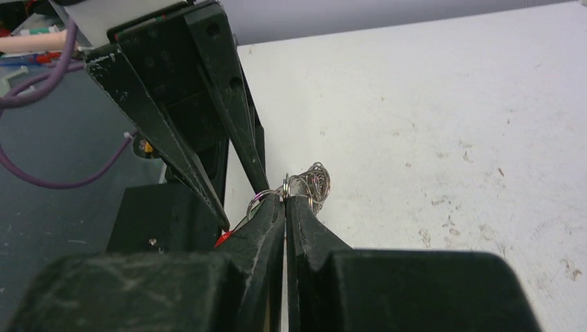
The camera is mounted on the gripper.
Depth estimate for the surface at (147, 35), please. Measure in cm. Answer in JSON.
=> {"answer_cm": 17}
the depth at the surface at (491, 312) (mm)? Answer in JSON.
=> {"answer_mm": 30}
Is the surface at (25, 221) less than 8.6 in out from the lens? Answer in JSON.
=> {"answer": false}
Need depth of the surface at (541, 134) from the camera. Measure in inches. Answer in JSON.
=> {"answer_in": 16}
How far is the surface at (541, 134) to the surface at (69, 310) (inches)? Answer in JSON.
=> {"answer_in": 20}
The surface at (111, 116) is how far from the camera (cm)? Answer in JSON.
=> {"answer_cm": 51}
